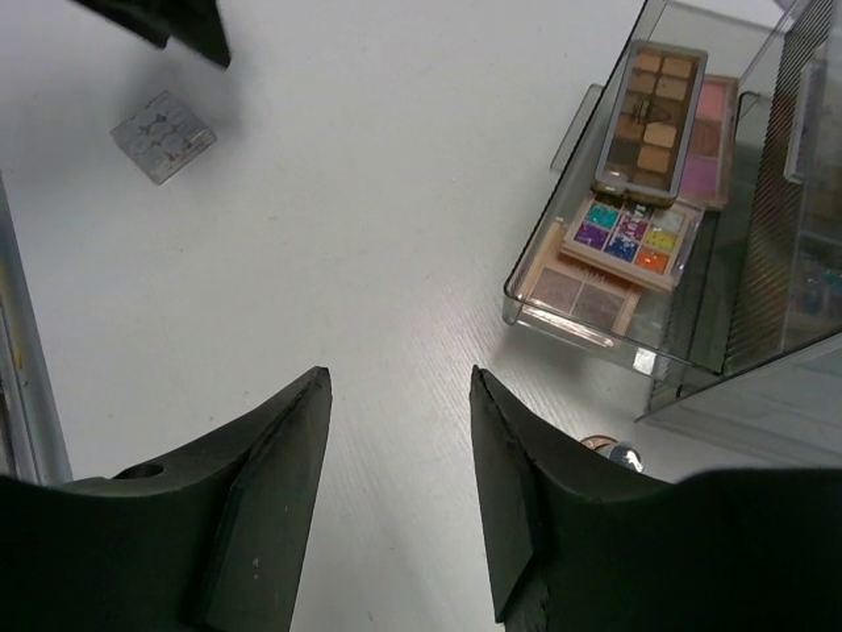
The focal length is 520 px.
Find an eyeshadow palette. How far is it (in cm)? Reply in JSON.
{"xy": [645, 152], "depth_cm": 33.5}
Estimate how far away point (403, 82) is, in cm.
46.1
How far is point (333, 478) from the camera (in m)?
0.351
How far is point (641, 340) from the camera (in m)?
0.316
